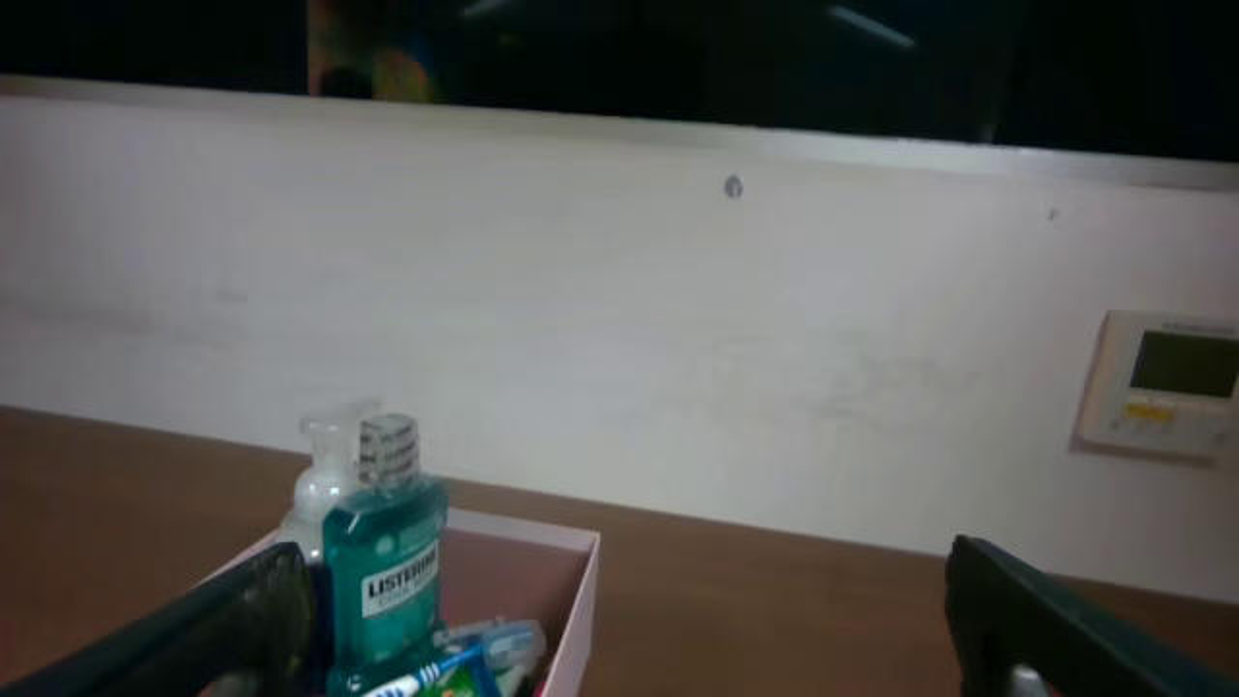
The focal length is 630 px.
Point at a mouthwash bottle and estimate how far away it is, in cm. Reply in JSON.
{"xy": [384, 523], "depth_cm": 33.9}
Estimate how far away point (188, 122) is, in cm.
66.8
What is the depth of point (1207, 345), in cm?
54.0
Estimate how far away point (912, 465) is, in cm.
61.8
